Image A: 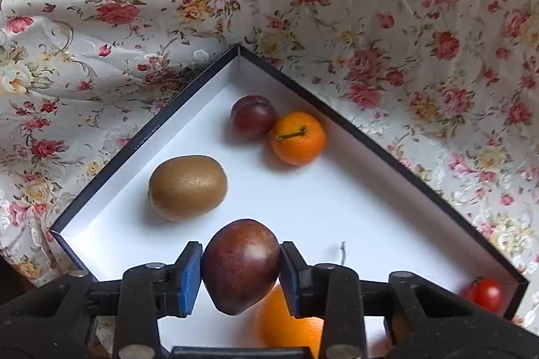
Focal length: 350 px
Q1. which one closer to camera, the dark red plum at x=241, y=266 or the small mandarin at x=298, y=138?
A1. dark red plum

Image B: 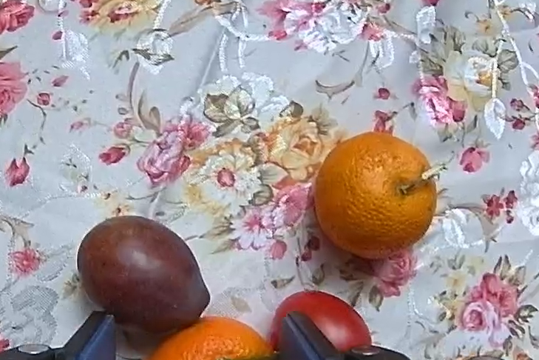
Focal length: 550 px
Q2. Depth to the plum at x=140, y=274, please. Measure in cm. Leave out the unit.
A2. 15.9

